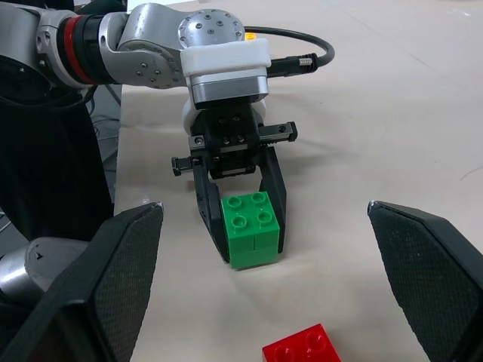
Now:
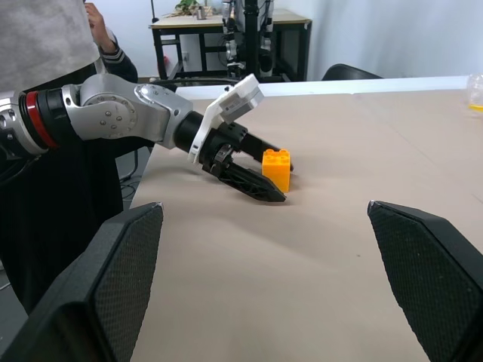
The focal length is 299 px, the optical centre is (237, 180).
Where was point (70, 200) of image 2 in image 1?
[44, 127]
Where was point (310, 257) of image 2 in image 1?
[277, 105]
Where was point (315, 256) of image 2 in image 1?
[281, 104]
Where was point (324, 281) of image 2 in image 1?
[289, 117]
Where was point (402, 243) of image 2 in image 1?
on the gripper
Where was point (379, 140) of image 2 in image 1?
[327, 20]
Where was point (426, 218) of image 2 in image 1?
on the gripper
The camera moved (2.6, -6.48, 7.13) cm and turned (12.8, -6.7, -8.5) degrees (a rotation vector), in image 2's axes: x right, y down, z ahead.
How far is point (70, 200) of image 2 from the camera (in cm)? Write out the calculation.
Same point in image 1: (44, 127)
Lens distortion: small
Corrected for the turn = (44, 127) rotated by (-12.8, 6.7, 8.5) degrees = (98, 172)
Disparity in x = 98 − 70 = 28 px
Pixels from centre = 98 − 237 = -139 px
Depth = (focal length × move right − pixels from centre × move ahead) ÷ disparity = (299 × 2.6 − (-139) × 7.13) ÷ 28 = (777.4 − (-991.07)) ÷ 28 = 1768.47 ÷ 28 = 63.2 cm
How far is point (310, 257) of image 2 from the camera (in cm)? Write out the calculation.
Same point in image 1: (277, 105)
Lens distortion: small
Corrected for the turn = (277, 105) rotated by (-12.8, 6.7, 8.5) degrees = (317, 181)
Disparity in y = 181 − 257 = -76 px
Pixels from centre = 181 − 180 = 1 px
Depth = (focal length × move down − pixels from centre × move ahead) ÷ disparity = (299 × (-6.48) − 1 × 7.13) ÷ (-76) = (-1937.52 − 7.13) ÷ (-76) = -1944.65 ÷ (-76) = 25.6 cm
